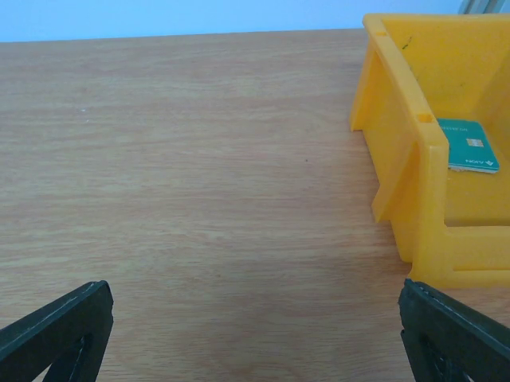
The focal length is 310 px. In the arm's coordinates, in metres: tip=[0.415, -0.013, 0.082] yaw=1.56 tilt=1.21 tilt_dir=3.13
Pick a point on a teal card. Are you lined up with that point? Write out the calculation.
Teal card: pixel (468, 145)
Going straight down, the gripper lands at: (256, 363)
Gap right in the image ≈ 0.162 m
Gap up in the image ≈ 0.148 m
Image right, in the arm's axes = (cos(yaw), sin(yaw)) = (cos(1.56), sin(1.56)) = (0.011, 1.000)
Image up, in the arm's axes = (-sin(yaw), cos(yaw)) = (-1.000, 0.011)
Move = gap right · image right + gap up · image up = 0.162 · (0.011, 1.000) + 0.148 · (-1.000, 0.011) = (-0.146, 0.164) m
Goal = tip + move = (0.415, -0.013) + (-0.146, 0.164) = (0.269, 0.151) m
Distance to move = √((-0.146)² + 0.164²) = 0.220 m
Lined up (within 0.02 m)? 0.220 ≥ 0.02, so no
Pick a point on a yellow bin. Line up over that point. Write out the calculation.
Yellow bin: pixel (396, 119)
Going straight down, the gripper lands at: (256, 363)
Gap right in the image ≈ 0.080 m
Gap up in the image ≈ 0.111 m
Image right, in the arm's axes = (cos(yaw), sin(yaw)) = (cos(1.56), sin(1.56)) = (0.011, 1.000)
Image up, in the arm's axes = (-sin(yaw), cos(yaw)) = (-1.000, 0.011)
Move = gap right · image right + gap up · image up = 0.080 · (0.011, 1.000) + 0.111 · (-1.000, 0.011) = (-0.110, 0.081) m
Goal = tip + move = (0.415, -0.013) + (-0.110, 0.081) = (0.305, 0.068) m
Distance to move = √((-0.110)² + 0.081²) = 0.137 m
Lined up to begin with (within 0.02 m)? 0.137 ≥ 0.02, so no
